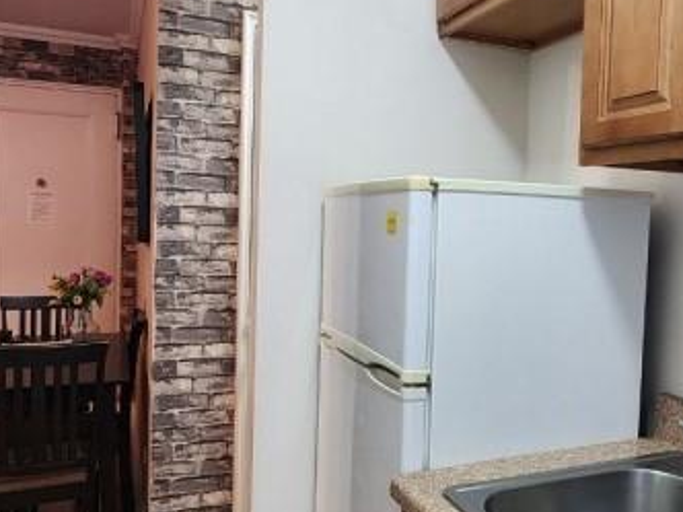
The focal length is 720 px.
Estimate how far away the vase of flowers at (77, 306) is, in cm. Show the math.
Opposite edges: (83, 267), (83, 337)
Physical size ≈ 33.1 cm
Size in the image = 337 - 267 = 70 px
Distance from the camera = focal length × physical size / size in the image = 720 × 33.1 / 70 = 340.5 cm
